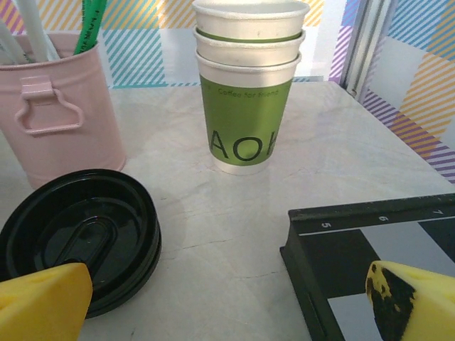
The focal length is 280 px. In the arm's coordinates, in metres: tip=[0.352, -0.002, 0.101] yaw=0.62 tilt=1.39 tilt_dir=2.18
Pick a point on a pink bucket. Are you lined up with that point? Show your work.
Pink bucket: pixel (65, 121)
Spot straight below the gripper: below the picture
Gap right in the picture ≈ -0.123 m
Gap up in the picture ≈ 0.139 m
Picture right, in the arm's axes = (cos(yaw), sin(yaw)) = (cos(0.62), sin(0.62)) = (0.814, 0.581)
Picture up, in the arm's axes = (-sin(yaw), cos(yaw)) = (-0.581, 0.814)
Move = gap right × picture right + gap up × picture up = -0.123 × (0.814, 0.581) + 0.139 × (-0.581, 0.814) = (-0.181, 0.042) m
New position = tip + move = (0.352, -0.002) + (-0.181, 0.042) = (0.171, 0.040) m
Length of the move = √((-0.181)² + 0.042²) = 0.186 m
Lined up (within 0.02 m)? 0.186 ≥ 0.02, so no
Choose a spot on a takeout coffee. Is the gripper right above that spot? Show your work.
Takeout coffee: pixel (245, 117)
Spot straight below the gripper: below the picture
Gap right in the picture ≈ 0.017 m
Gap up in the picture ≈ 0.158 m
Picture right, in the arm's axes = (cos(yaw), sin(yaw)) = (cos(0.62), sin(0.62)) = (0.814, 0.581)
Picture up, in the arm's axes = (-sin(yaw), cos(yaw)) = (-0.581, 0.814)
Move = gap right × picture right + gap up × picture up = 0.017 × (0.814, 0.581) + 0.158 × (-0.581, 0.814) = (-0.078, 0.138) m
New position = tip + move = (0.352, -0.002) + (-0.078, 0.138) = (0.274, 0.136) m
Length of the move = √((-0.078)² + 0.138²) = 0.159 m
Lined up (within 0.02 m)? 0.159 ≥ 0.02, so no
